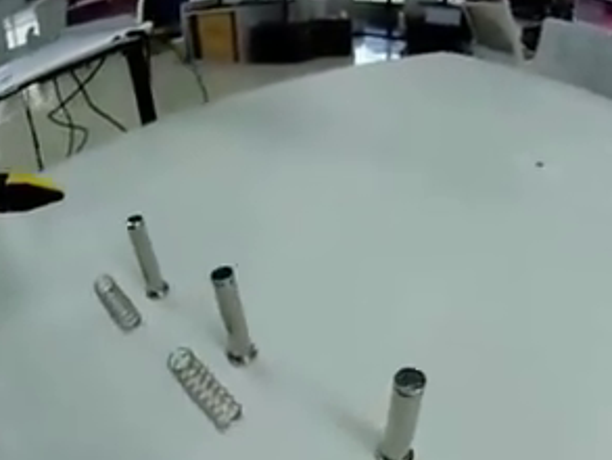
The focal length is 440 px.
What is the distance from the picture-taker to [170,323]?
260mm

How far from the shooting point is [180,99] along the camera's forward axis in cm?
333.8

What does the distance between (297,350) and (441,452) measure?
0.314 feet

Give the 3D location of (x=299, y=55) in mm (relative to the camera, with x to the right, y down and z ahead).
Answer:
(-57, -1826, 4352)

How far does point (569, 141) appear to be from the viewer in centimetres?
53.3

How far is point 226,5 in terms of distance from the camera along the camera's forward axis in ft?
14.239

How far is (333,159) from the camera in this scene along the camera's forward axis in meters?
0.459

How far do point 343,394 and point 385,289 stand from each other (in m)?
0.087

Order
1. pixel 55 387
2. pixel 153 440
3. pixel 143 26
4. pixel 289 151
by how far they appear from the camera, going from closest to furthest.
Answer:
pixel 153 440
pixel 55 387
pixel 289 151
pixel 143 26

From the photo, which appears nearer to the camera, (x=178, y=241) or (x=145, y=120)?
(x=178, y=241)

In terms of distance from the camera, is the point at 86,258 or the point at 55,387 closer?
the point at 55,387

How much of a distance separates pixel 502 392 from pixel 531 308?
76mm

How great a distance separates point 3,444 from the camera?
18.3cm

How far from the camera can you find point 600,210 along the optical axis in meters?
0.366

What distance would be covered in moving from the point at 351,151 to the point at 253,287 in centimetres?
24.6

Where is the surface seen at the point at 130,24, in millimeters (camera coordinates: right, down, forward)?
(-261, -333, 598)

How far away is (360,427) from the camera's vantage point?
0.619 feet

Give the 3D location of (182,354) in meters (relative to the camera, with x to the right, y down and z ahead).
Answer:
(-0.068, 0.067, 0.230)

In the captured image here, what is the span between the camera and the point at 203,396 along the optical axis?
208mm

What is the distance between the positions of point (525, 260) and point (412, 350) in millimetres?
131

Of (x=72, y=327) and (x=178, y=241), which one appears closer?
(x=72, y=327)

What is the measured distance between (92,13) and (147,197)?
1.659ft

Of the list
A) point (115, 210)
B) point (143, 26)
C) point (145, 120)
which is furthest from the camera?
point (145, 120)
